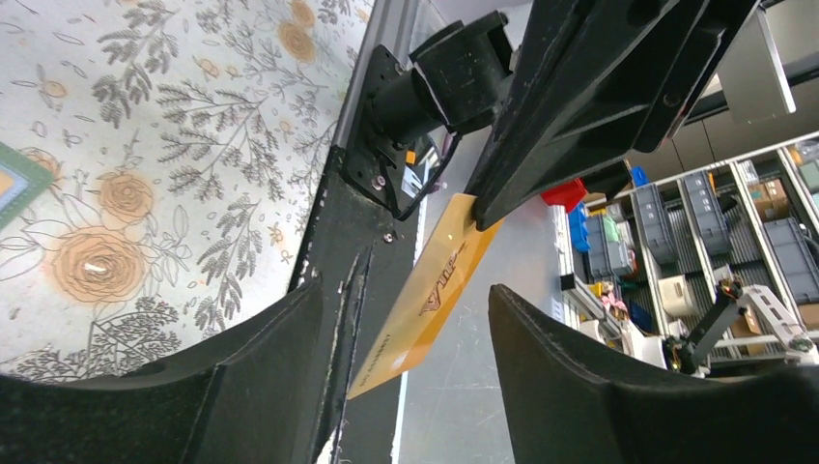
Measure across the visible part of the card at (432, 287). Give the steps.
Real size ~ 7.7 cm
Endpoints: (375, 387), (472, 219)
Apparent size = sqrt((472 - 375)**2 + (387 - 219)**2) = 194 px
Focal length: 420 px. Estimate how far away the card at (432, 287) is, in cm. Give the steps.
Distance from the camera = focal length * real size / apparent size = 420 * 7.7 / 194 = 16.7 cm
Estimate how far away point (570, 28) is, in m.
0.130
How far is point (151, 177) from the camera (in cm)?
24.5
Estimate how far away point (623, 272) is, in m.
3.449
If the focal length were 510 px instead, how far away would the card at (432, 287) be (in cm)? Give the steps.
Distance from the camera = focal length * real size / apparent size = 510 * 7.7 / 194 = 20.2 cm
